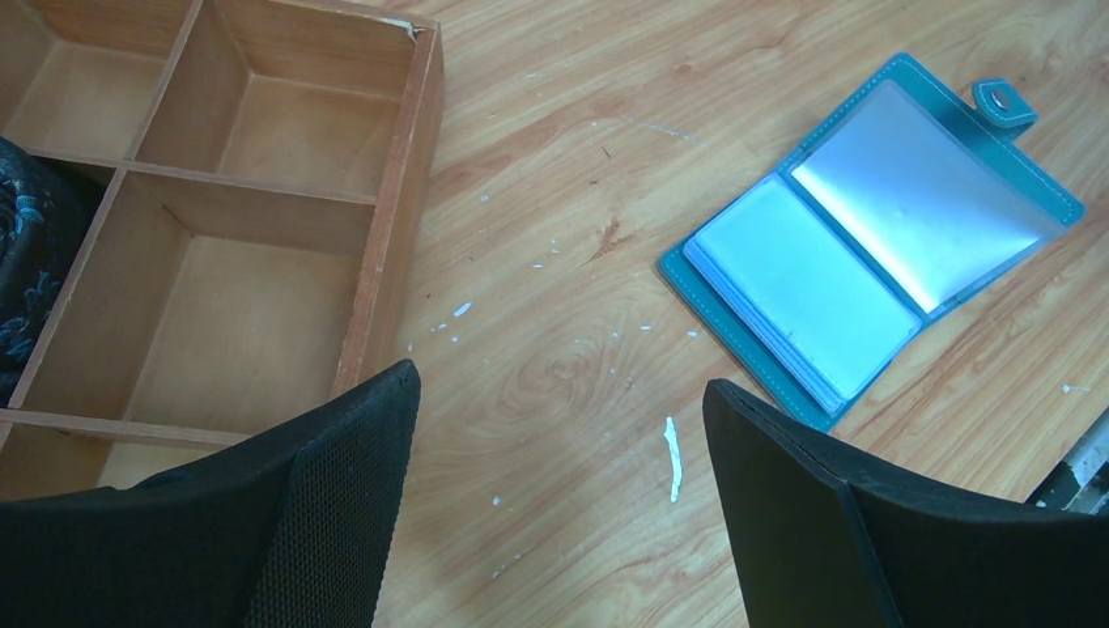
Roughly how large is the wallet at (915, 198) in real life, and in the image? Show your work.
Real size ≈ 15.5 cm
Edge pixels: (735, 354), (1026, 103)
Size in pixels = √((1026 - 735)² + (354 - 103)²) = 384 px
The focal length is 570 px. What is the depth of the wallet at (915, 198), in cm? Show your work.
Depth = focal length · real size / size in pixels = 570 · 15.5 / 384 = 23.0 cm
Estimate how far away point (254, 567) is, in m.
0.072
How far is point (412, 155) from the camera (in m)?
0.212
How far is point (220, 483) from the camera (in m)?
0.075
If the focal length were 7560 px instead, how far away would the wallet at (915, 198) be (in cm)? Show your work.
Depth = focal length · real size / size in pixels = 7560 · 15.5 / 384 = 305.2 cm
